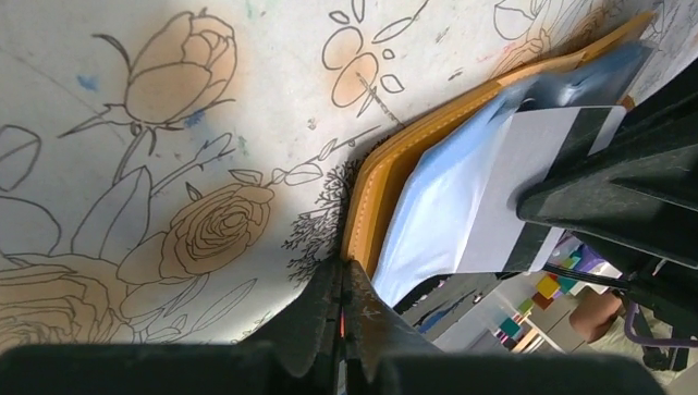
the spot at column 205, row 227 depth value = 3.8 in
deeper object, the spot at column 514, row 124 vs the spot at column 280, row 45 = The spot at column 514, row 124
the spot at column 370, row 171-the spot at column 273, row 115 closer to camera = The spot at column 273, row 115
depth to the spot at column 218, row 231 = 3.9 in
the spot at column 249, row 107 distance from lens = 3.3 in
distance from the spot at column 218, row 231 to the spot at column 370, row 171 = 1.6 in
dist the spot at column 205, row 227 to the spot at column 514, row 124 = 4.2 in
